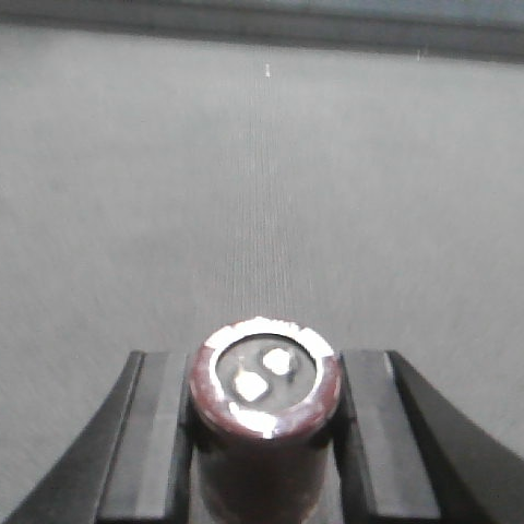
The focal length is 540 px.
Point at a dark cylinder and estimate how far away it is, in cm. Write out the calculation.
Pixel: (264, 376)
Edge pixels: (201, 420), (329, 420)
Size in pixels = 329 - 201 = 128 px
Actual size: about 2.2 cm
Depth = focal length * actual size / size in pixels = 540 * 2.2 / 128 = 9.3 cm
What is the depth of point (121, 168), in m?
0.432
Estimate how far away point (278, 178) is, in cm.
44.8
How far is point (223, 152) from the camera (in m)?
0.479
